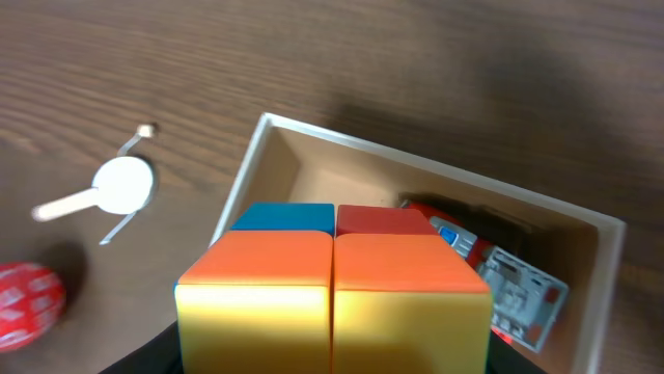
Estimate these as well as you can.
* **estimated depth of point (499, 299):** 7.2 in
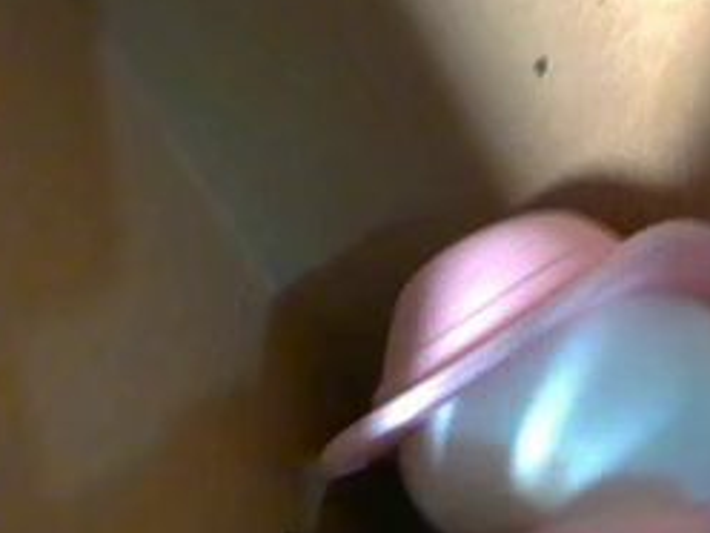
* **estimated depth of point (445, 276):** 4.8 in
